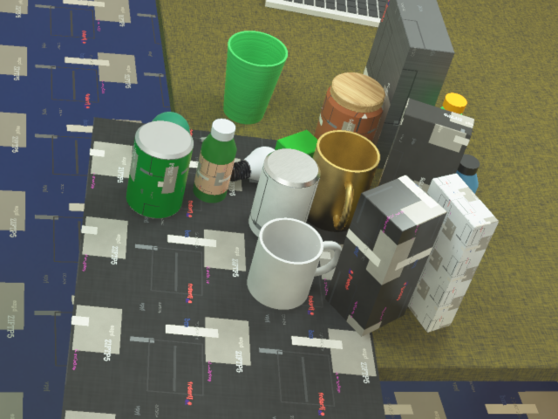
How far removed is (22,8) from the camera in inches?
127.95

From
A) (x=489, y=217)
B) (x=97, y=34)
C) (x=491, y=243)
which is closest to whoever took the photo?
(x=489, y=217)

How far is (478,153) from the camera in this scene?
1668mm

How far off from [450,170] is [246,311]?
0.320 m

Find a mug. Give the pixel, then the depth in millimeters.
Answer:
[339, 182], 1406 millimeters

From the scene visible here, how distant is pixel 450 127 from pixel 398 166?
9.2 centimetres

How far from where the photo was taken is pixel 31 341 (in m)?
2.339

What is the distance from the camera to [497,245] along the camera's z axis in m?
1.515

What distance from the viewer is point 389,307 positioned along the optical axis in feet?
4.360

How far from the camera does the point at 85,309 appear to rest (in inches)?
50.17

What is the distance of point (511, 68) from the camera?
6.137 feet

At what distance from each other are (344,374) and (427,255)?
0.173 metres

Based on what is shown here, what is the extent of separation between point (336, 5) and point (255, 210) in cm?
60.1

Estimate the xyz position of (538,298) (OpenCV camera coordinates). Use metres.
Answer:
(0.347, 0.120, 1.452)

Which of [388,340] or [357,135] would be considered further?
[357,135]

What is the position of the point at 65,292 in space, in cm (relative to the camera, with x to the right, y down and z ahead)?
(-48.4, 18.9, 246.1)

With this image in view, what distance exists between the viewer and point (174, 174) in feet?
4.469

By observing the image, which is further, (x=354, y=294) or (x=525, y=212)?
(x=525, y=212)
